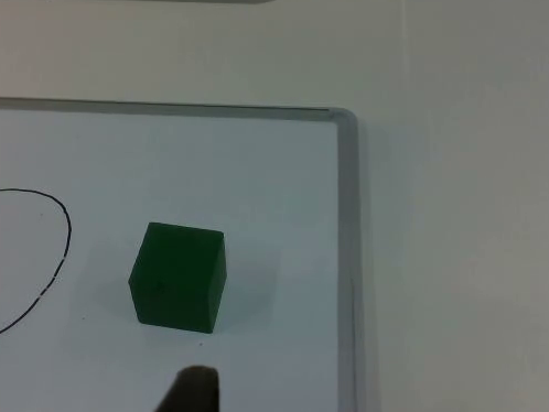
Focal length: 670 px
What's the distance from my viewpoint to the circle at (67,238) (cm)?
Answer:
48.3
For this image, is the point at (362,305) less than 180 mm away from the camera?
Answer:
no
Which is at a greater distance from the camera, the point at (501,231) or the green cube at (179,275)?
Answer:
point at (501,231)
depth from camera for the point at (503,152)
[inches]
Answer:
21.6
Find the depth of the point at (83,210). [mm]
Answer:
501
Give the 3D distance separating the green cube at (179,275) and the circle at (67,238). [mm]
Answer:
129
